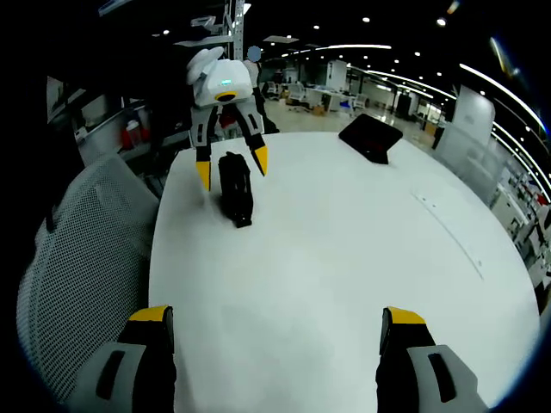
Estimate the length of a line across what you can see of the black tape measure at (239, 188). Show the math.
Physical size ~ 4.8 cm
Opposite edges: (221, 190), (251, 188)
Size in pixels = sqrt((251 - 221)**2 + (190 - 188)**2) = 30 px
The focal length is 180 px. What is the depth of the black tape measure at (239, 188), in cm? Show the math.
Distance from the camera = focal length * physical size / size in pixels = 180 * 4.8 / 30 = 28.8 cm
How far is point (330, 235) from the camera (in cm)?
26.6
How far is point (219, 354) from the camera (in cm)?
14.3
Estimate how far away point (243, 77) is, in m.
0.173
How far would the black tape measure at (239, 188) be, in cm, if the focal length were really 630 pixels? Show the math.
Distance from the camera = focal length * physical size / size in pixels = 630 * 4.8 / 30 = 100.8 cm
